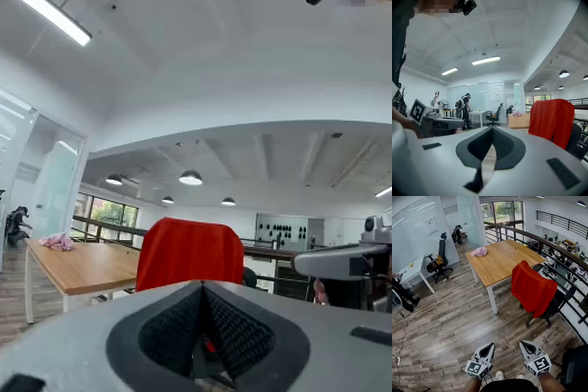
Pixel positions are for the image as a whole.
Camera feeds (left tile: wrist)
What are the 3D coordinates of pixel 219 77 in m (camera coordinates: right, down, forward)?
(0.307, -1.595, 1.989)

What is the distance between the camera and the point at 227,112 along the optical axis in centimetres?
176.6

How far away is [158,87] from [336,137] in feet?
10.62

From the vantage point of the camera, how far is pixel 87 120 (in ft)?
8.96

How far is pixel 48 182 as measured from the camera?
2.42 meters

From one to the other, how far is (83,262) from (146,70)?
3.20 m

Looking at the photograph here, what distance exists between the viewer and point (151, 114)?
7.743 ft

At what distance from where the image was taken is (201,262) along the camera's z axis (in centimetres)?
54.1

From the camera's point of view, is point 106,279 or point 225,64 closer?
point 106,279

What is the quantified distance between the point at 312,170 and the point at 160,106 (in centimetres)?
557.3

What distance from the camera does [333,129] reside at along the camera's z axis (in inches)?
53.21

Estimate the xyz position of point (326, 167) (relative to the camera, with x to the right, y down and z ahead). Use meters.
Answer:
(4.457, -0.974, 4.857)

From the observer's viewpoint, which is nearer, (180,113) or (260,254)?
(260,254)

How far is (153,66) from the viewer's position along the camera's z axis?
2566 millimetres

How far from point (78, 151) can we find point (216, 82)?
2.60 metres

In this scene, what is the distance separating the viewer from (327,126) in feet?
4.37

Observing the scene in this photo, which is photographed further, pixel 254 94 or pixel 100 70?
pixel 100 70
